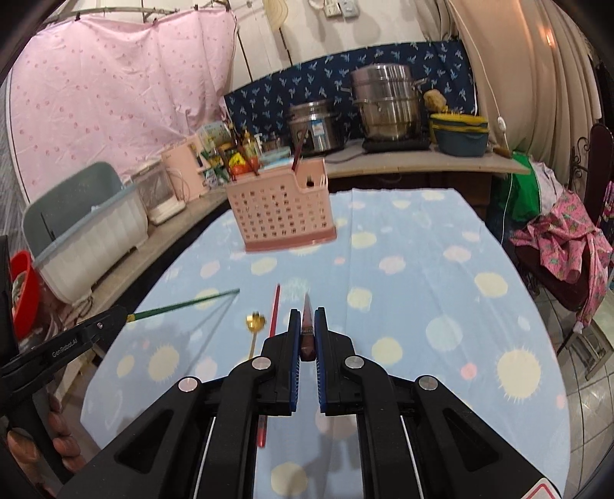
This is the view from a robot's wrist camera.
Q: How far away from the viewer does the gold spoon sit?
A: roughly 302 mm
Q: Is the tabletop located at (422,276) at less than 500 mm from the camera? Answer yes or no.
A: yes
